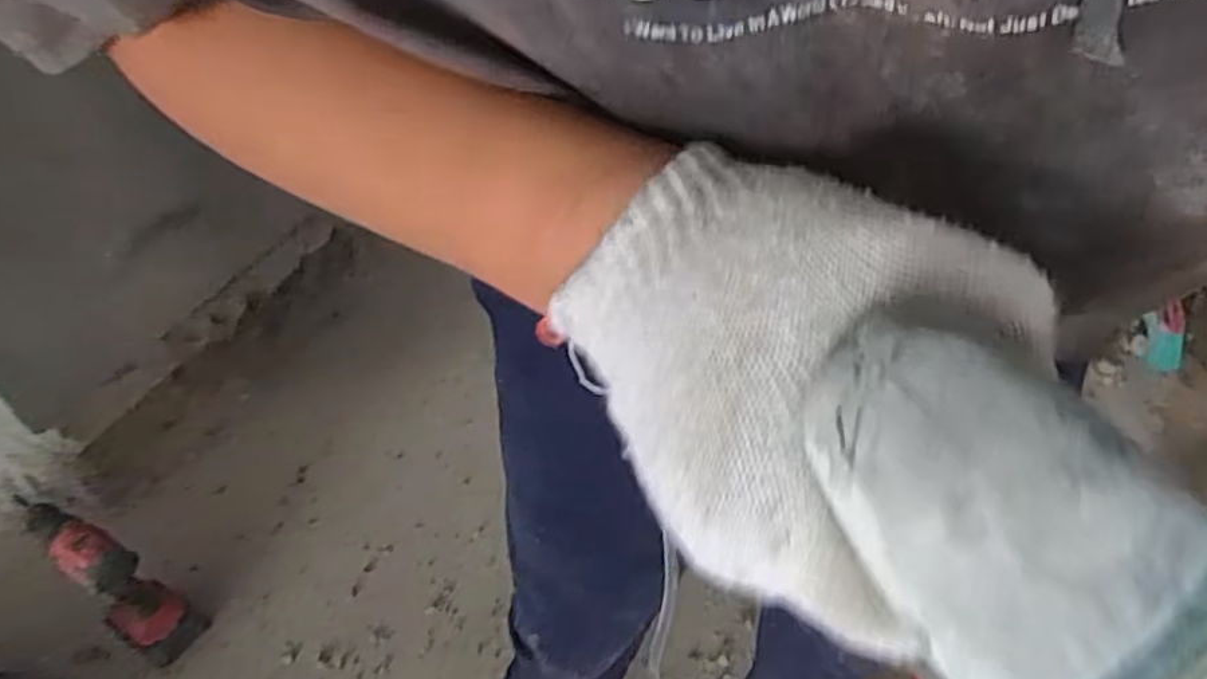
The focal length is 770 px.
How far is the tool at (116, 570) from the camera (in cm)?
105.0
